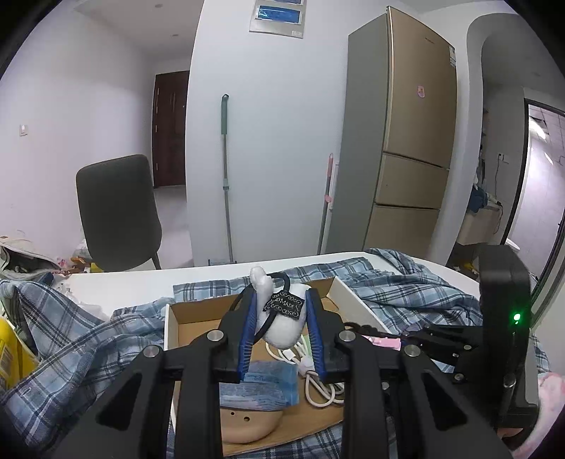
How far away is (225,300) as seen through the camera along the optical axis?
0.260m

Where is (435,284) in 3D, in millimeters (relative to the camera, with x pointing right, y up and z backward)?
(273, -81, -309)

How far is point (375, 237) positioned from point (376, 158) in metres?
0.398

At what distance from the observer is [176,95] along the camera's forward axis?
110.37 inches

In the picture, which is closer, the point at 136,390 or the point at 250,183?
the point at 136,390

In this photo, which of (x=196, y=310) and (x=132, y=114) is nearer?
(x=196, y=310)

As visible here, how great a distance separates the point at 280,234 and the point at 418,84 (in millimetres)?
1254

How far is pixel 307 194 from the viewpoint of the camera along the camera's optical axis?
4.548 feet

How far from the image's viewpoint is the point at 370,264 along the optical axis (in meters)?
0.429

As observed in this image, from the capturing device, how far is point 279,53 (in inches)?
36.71

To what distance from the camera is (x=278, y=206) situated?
138.3 cm

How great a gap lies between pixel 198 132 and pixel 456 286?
4.356 ft

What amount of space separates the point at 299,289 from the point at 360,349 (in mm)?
68

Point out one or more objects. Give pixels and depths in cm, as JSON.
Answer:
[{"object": "white fluffy toy", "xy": [283, 327], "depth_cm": 11.2}]

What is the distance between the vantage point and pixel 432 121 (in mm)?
775

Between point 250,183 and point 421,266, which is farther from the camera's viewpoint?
point 250,183

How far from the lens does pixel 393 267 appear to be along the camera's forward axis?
17.03 inches

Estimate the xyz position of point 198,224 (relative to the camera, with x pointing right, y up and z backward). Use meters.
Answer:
(-0.537, 0.092, -1.322)
